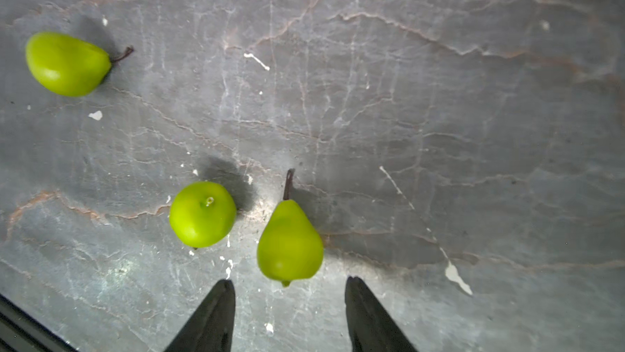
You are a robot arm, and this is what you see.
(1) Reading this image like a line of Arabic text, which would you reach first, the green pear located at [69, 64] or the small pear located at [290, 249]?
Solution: the small pear
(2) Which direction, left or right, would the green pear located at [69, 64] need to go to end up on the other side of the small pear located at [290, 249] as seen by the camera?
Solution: right
